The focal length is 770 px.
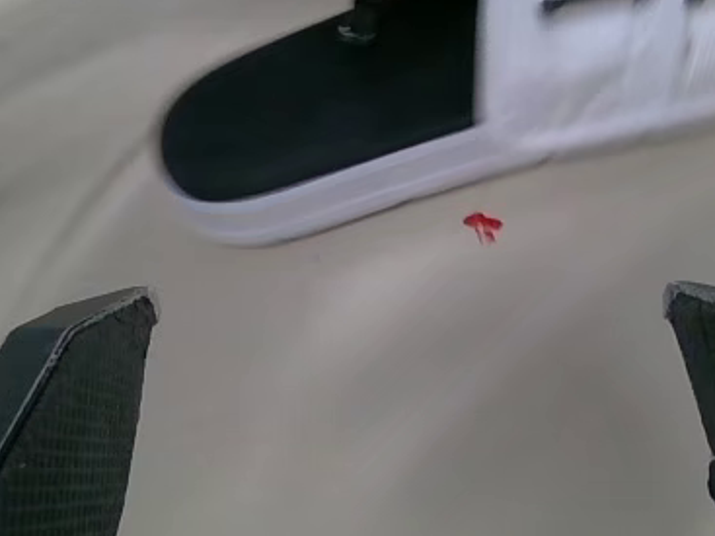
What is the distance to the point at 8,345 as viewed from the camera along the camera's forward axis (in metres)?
0.077

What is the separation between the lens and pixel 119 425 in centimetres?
8.9

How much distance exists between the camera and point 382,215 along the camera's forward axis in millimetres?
272

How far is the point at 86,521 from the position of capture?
0.078 meters

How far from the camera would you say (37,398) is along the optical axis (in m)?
0.069

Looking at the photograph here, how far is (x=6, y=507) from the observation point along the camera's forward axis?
6.3 centimetres

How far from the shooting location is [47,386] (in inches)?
2.77

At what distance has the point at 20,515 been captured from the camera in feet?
0.212
